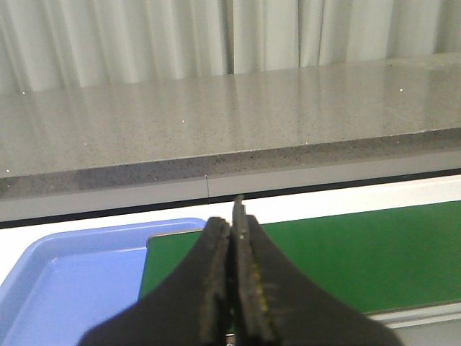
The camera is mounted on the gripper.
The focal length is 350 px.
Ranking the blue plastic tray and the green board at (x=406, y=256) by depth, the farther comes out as the blue plastic tray.
